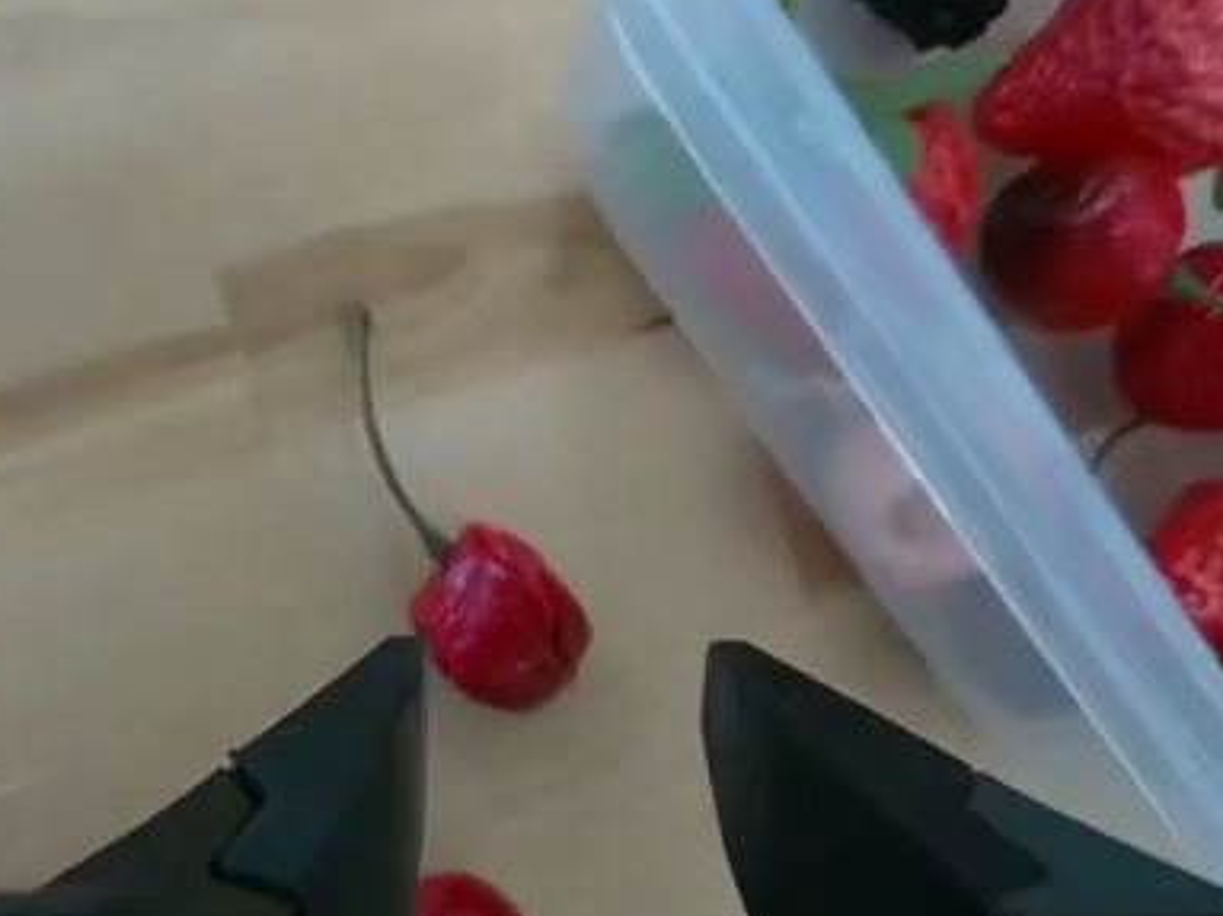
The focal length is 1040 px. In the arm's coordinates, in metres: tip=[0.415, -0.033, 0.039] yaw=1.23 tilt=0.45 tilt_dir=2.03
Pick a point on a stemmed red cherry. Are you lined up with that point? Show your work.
Stemmed red cherry: pixel (499, 617)
Where the gripper would land: (500, 648)
Offset right in the image ≈ 0.000 m
Offset up in the image ≈ 0.004 m
Image right, in the arm's axes = (cos(yaw), sin(yaw)) = (cos(1.23), sin(1.23)) = (0.334, 0.942)
Image up, in the arm's axes = (-sin(yaw), cos(yaw)) = (-0.942, 0.334)
Move = offset right * image right + offset up * image up = 0.000 * (0.334, 0.942) + 0.004 * (-0.942, 0.334) = (-0.004, 0.001) m
Goal = tip + move = (0.415, -0.033) + (-0.004, 0.001) = (0.411, -0.032) m
Length of the move = sqrt((-0.004)^2 + 0.001^2) = 0.004 m
Lined up (within 0.02 m)? 0.004 < 0.02, so yes
